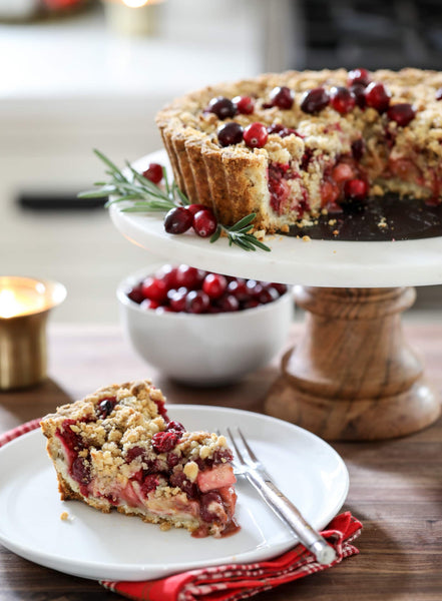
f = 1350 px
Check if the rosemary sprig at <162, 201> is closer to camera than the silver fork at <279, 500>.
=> no
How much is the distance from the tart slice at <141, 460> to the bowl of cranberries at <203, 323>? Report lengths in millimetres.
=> 165
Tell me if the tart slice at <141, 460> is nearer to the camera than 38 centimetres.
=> no
